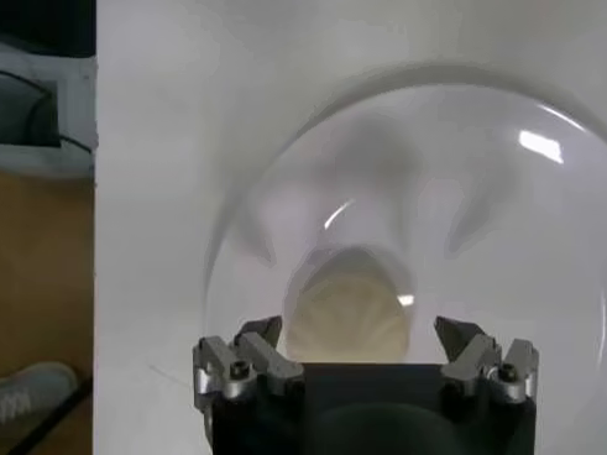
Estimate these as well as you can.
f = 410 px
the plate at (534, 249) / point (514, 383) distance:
0.157 m
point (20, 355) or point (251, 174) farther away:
point (20, 355)
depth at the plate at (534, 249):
0.265 m
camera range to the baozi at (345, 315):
0.234 m
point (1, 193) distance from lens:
1.096 m
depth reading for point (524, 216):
0.264 m
